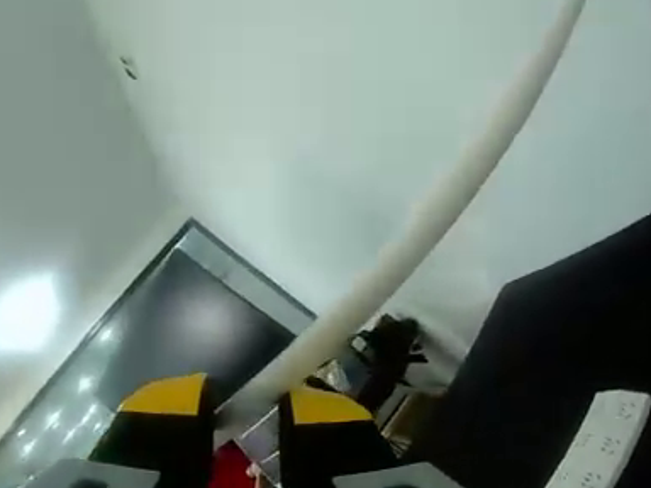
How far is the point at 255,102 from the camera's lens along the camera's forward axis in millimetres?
992

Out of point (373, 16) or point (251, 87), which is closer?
point (373, 16)

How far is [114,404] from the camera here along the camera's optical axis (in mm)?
855

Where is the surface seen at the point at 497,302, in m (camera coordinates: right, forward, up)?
(0.476, 0.898, -0.161)

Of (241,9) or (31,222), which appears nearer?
(241,9)

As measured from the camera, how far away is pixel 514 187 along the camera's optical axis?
66.2 cm

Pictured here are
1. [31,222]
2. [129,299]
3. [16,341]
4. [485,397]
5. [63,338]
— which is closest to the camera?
[485,397]

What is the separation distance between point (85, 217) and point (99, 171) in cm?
33.0

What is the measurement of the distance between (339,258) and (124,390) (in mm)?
1036

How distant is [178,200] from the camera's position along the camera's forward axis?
2.740 m

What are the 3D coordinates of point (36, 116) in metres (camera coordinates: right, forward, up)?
(-1.249, 1.134, 0.566)

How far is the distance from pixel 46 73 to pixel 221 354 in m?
1.376

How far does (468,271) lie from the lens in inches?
39.73

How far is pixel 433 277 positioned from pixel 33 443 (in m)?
3.769

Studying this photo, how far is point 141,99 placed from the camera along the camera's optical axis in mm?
1468

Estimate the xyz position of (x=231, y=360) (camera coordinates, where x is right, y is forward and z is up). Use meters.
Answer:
(-0.202, 0.763, -0.265)

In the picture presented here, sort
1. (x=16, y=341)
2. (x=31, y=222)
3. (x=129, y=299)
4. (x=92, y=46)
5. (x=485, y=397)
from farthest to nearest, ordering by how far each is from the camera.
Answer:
(x=129, y=299) → (x=16, y=341) → (x=31, y=222) → (x=92, y=46) → (x=485, y=397)

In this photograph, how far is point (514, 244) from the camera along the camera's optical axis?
79.3 centimetres

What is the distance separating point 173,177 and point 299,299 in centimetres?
134.5

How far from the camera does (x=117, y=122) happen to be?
5.429 feet

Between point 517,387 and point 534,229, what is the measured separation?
335 mm

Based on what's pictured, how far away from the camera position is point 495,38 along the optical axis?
442 millimetres
